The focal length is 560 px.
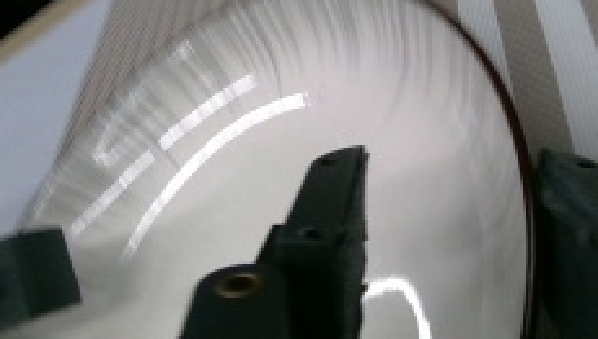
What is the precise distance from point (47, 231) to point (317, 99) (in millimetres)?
87

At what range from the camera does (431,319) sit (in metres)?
0.124

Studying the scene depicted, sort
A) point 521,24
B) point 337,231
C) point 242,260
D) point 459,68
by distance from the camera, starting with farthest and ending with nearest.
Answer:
point 242,260, point 521,24, point 459,68, point 337,231

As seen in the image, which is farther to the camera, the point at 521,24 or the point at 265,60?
the point at 265,60

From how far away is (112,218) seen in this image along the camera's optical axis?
208 mm

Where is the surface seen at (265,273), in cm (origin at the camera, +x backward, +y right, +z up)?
(-7.0, -0.4, -1.2)

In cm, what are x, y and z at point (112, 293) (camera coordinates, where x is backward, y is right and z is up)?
(-20.4, -6.1, -4.2)

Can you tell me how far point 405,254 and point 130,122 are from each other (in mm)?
114

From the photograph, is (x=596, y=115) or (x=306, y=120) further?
(x=306, y=120)

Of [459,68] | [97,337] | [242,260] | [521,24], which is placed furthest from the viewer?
[97,337]

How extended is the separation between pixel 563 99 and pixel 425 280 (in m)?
0.054

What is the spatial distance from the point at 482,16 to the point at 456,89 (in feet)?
0.155

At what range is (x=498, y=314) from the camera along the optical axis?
96 millimetres

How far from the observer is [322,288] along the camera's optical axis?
0.233 feet

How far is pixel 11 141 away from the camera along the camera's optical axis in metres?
0.362

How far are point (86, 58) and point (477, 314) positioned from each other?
0.299 meters

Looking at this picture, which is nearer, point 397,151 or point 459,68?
point 459,68

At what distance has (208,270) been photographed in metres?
0.183

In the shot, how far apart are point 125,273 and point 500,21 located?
148mm

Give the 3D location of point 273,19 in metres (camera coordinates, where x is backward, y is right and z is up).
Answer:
(-0.175, -0.007, 0.046)

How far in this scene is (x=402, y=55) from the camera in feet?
0.459

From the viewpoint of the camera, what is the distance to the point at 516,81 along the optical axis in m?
0.137

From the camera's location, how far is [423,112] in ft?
0.444
